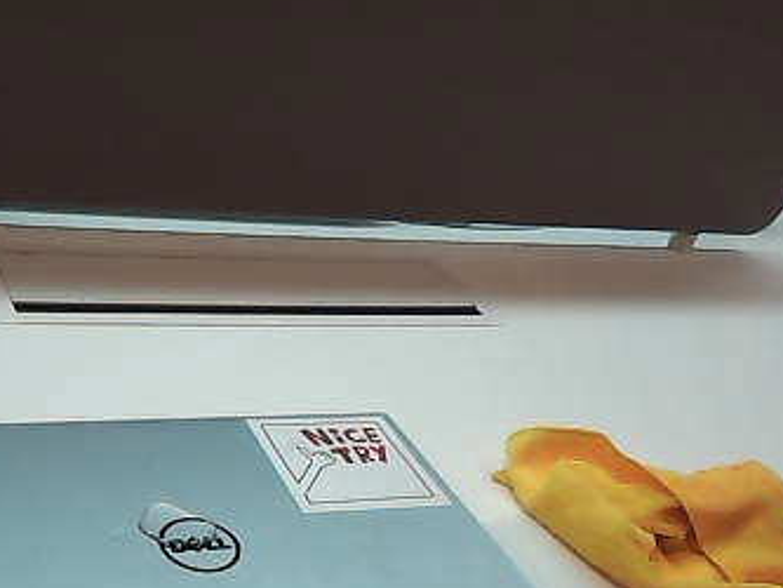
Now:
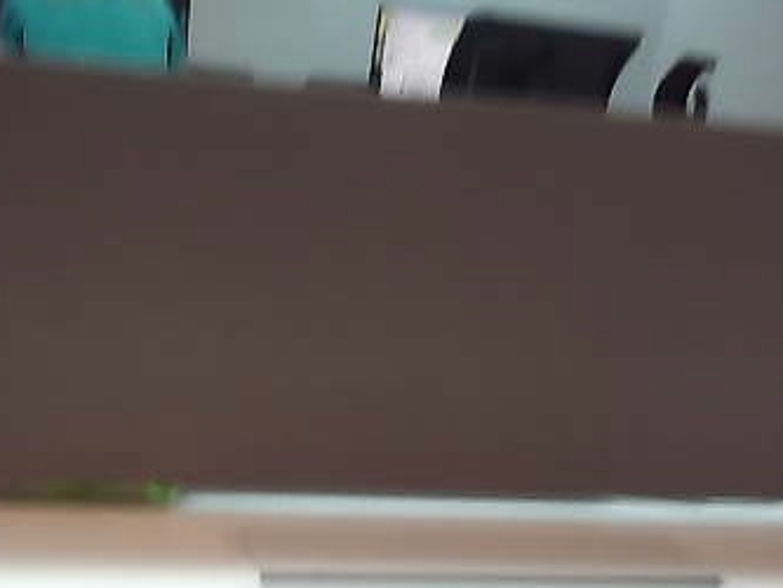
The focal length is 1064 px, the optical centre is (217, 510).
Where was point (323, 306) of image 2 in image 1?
out of view
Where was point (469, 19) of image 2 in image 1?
out of view
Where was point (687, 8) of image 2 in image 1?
out of view
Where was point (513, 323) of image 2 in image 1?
[288, 18]
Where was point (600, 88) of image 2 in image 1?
out of view
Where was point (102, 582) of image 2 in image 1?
out of view
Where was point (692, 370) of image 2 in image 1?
[465, 83]
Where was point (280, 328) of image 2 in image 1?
[26, 6]
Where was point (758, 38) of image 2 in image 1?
out of view
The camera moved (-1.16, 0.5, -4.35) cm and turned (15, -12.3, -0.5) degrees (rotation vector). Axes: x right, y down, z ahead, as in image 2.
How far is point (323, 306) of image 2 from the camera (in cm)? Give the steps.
In image 1: out of view, so can't triangulate
Estimated depth ≈ 82.0 cm
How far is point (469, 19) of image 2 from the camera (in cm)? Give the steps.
In image 1: out of view, so can't triangulate
Estimated depth ≈ 145.1 cm
